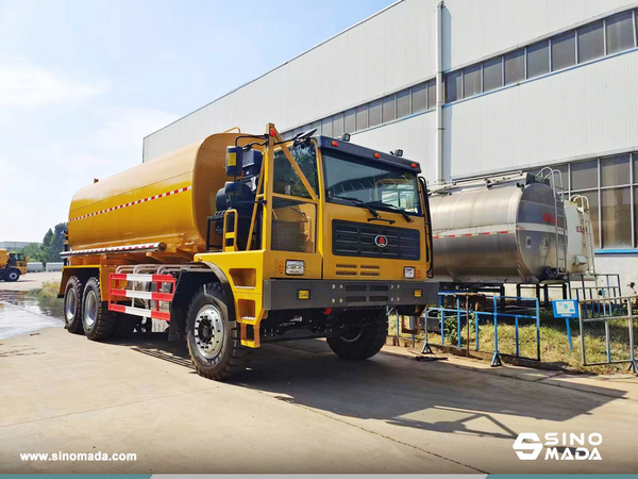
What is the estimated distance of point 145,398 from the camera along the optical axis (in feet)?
19.7

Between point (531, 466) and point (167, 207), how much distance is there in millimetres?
6841

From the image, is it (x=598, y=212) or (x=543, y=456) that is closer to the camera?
(x=543, y=456)

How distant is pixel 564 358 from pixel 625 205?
9.28m

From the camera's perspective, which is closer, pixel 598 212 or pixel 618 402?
pixel 618 402

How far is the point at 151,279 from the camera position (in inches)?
337

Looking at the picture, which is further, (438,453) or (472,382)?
(472,382)

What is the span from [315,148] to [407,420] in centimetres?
351

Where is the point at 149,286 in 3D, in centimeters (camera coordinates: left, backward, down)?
(294, -874, 82)

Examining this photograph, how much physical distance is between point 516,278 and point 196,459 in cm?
909

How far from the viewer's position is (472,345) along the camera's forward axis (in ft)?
33.0

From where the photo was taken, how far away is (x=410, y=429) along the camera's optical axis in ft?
16.4

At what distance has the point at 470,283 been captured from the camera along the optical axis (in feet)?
41.5

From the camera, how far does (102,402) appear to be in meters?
5.82

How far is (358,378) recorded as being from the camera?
734cm

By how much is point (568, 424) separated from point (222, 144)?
639 cm

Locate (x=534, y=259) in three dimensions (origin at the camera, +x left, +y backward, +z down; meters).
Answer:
(-4.76, -11.14, 0.43)

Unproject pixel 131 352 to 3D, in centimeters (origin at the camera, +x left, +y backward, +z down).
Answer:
(344, -923, 207)

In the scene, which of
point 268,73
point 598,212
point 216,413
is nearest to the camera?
point 216,413

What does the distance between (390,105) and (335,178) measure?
17.0 meters

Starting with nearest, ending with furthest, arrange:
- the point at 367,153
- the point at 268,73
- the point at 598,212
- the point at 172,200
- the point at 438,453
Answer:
the point at 438,453 < the point at 367,153 < the point at 172,200 < the point at 598,212 < the point at 268,73

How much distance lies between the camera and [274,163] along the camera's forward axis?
6.54 metres

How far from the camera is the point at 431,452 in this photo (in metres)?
4.36
